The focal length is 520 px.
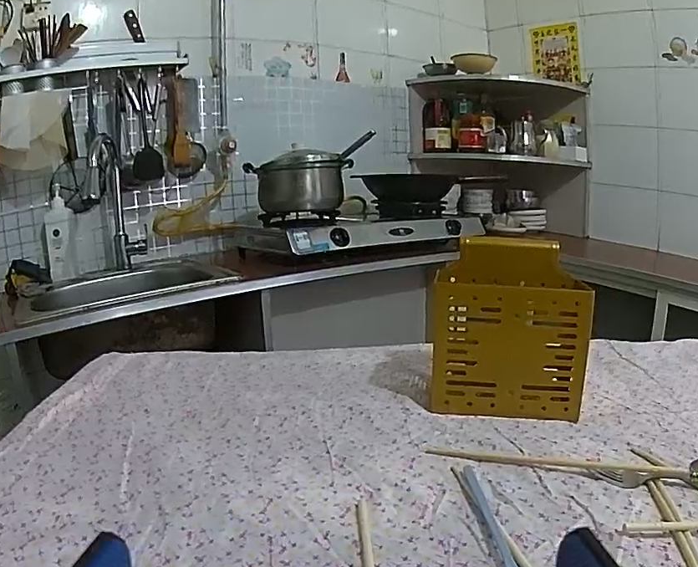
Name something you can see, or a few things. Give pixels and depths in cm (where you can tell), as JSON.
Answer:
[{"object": "pot", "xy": [303, 188], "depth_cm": 140.4}, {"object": "yellow slotted utensil holder", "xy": [512, 351], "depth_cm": 46.7}, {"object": "light blue spoon", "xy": [507, 560], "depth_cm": 27.0}, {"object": "sink", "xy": [123, 284]}]

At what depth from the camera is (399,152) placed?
6.854 feet

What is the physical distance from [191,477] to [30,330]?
0.706 meters

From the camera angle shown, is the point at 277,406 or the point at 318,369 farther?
the point at 318,369

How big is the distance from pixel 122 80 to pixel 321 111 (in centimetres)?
75.1

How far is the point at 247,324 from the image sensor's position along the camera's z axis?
1.221 meters

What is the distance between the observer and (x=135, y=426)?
45.8 cm

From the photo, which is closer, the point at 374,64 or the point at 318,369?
the point at 318,369

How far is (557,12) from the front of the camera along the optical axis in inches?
76.44

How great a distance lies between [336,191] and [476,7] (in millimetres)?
1499

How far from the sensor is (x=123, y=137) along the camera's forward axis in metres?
1.382

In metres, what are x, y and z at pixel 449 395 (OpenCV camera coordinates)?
(0.098, 0.107, 0.489)

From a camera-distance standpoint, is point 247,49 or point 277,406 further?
point 247,49

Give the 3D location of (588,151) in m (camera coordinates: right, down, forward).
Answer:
(0.994, -0.590, 1.963)

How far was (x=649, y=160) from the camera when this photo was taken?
5.704ft

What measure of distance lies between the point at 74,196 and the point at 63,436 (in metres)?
1.144

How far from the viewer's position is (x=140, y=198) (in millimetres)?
1463

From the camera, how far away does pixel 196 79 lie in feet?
5.030
